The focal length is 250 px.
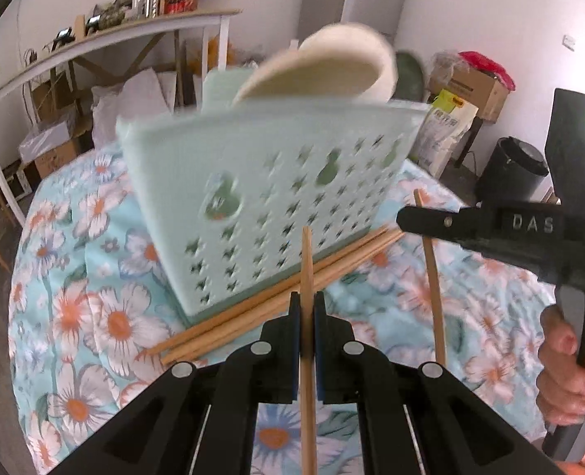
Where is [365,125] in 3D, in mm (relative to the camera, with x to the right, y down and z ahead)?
(38, -59, 120)

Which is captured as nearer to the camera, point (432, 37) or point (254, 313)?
point (254, 313)

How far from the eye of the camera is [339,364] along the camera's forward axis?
7.2 centimetres

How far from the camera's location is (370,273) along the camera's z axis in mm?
211

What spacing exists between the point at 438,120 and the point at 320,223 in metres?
1.509

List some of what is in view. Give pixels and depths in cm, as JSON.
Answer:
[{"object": "loose chopsticks", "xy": [281, 301], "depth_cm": 17.6}, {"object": "pale green basket", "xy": [264, 190], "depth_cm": 11.3}]

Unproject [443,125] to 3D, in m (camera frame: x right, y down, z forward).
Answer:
(0.877, -0.663, 1.189)

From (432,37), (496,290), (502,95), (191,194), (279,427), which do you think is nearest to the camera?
(191,194)

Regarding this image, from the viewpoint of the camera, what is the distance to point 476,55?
94.9cm

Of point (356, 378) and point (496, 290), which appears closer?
point (356, 378)

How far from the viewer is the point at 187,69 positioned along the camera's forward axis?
1.348 m

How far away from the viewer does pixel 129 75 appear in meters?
1.163

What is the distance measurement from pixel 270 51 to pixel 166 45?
922 millimetres

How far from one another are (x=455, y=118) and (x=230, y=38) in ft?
5.768

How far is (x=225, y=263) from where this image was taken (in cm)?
13.4

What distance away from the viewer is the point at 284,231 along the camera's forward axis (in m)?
0.148

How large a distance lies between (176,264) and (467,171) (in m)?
1.994

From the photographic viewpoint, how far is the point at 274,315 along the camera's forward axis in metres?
0.172
